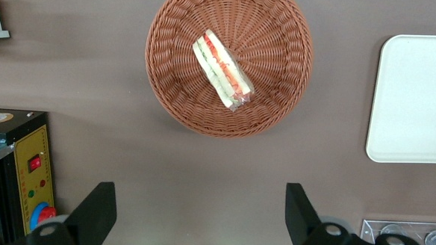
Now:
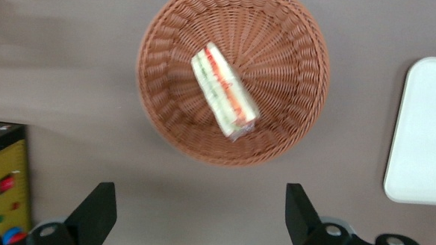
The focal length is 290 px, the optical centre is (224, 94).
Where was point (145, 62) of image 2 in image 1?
[153, 49]
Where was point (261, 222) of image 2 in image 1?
[260, 188]
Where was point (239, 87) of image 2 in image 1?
[235, 66]
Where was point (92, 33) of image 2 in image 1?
[102, 26]
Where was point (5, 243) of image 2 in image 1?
[37, 215]
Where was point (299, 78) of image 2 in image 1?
[287, 58]
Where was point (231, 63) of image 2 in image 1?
[227, 47]
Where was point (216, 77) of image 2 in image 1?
[215, 59]
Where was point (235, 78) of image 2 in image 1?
[231, 59]
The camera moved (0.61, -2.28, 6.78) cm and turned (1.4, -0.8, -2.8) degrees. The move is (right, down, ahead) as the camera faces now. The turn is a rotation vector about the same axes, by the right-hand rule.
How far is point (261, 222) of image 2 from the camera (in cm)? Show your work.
In image 1: (260, 188)
Lens distortion: small
Corrected for the turn = (260, 188) rotated by (-1.4, 0.8, 2.8) degrees = (260, 198)
Parallax in y = 198 − 222 = -24 px
Pixels from centre = 198 − 94 = 104 px
Depth = (focal length × move down − pixels from centre × move ahead) / parallax = (290 × (-2.28) − 104 × 6.78) / (-24) = (-661.2 − 705.12) / (-24) = -1366.32 / (-24) = 56.9 cm
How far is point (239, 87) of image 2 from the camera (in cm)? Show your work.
In image 1: (235, 66)
Lens distortion: small
Corrected for the turn = (235, 66) rotated by (-1.4, 0.8, 2.8) degrees = (240, 74)
Parallax in y = 74 − 87 = -13 px
Pixels from centre = 74 − 94 = -20 px
Depth = (focal length × move down − pixels from centre × move ahead) / parallax = (290 × (-2.28) − (-20) × 6.78) / (-13) = (-661.2 − (-135.6)) / (-13) = -525.6 / (-13) = 40.4 cm
